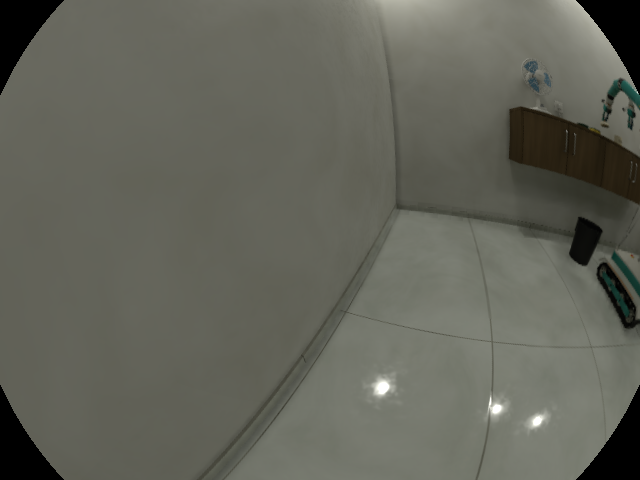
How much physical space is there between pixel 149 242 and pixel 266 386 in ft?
1.542

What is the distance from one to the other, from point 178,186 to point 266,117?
0.723 ft

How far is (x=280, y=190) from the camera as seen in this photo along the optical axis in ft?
1.412

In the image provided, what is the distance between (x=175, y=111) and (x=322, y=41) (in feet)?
1.784

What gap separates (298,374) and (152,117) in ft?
2.392

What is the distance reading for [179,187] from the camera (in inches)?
9.42

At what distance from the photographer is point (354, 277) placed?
36.43 inches

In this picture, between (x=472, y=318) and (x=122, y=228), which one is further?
(x=472, y=318)

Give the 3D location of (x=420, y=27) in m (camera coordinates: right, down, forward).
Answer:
(0.739, -1.563, 0.857)

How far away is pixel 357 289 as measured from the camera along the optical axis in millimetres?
919

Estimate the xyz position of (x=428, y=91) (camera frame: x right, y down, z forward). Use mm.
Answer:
(787, -1077, 1127)

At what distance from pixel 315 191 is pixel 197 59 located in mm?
421

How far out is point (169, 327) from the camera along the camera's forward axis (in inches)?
9.44

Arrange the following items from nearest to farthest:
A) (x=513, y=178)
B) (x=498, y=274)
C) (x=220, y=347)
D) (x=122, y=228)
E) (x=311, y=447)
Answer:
1. (x=122, y=228)
2. (x=220, y=347)
3. (x=311, y=447)
4. (x=498, y=274)
5. (x=513, y=178)

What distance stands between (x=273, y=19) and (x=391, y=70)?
1.344 m

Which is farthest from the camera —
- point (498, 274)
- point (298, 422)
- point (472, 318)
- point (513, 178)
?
point (513, 178)

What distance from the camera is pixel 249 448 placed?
35.4cm

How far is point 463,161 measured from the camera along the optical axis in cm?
125.0

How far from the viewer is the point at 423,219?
4.825 feet

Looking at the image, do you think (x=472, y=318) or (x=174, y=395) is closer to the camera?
(x=174, y=395)

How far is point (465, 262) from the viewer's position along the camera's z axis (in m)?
0.951

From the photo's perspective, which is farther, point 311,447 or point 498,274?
point 498,274

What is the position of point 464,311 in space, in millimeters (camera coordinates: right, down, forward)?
(586, 290, 685)
